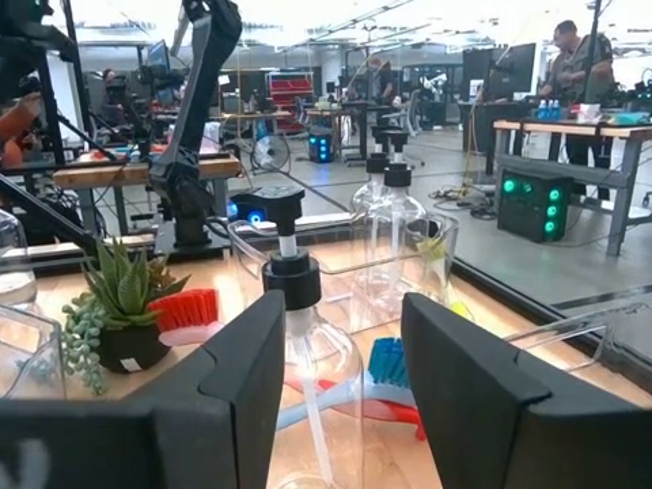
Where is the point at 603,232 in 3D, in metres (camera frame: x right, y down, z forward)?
(2.151, -0.090, 3.546)

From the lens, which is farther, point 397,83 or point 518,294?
point 397,83

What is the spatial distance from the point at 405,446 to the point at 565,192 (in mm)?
3521

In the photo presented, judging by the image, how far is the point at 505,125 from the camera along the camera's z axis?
11.794 feet

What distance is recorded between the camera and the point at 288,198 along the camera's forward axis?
0.737 ft

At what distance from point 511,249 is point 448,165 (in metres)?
2.157

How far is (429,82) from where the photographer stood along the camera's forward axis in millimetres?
5035

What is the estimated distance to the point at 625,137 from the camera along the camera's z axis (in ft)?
9.204

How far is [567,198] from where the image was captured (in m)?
3.391

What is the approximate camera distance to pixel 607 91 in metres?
3.217

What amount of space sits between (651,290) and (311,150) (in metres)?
3.794

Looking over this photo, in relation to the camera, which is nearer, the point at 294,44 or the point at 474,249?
the point at 474,249

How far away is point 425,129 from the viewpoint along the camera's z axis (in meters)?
5.247

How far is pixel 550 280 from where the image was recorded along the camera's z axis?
2774 mm

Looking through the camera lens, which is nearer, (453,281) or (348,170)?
(453,281)

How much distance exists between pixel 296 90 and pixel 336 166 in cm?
107.4

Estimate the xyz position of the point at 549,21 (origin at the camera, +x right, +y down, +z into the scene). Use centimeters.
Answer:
(180.8, -181.4, 366.8)

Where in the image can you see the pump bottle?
[309,345]
